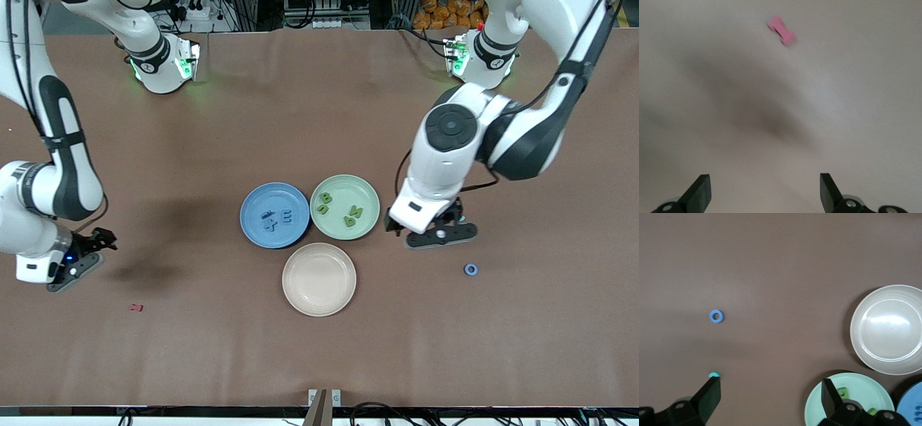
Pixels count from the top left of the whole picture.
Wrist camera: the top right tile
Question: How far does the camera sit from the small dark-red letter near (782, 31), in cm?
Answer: 22.5 cm.

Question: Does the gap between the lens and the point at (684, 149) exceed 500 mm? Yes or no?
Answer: No.

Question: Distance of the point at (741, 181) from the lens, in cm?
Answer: 25.4 cm.

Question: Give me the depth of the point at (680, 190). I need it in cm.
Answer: 25.7 cm.

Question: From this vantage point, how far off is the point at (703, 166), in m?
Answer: 0.251 m.

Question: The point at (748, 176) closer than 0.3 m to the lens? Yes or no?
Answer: Yes.

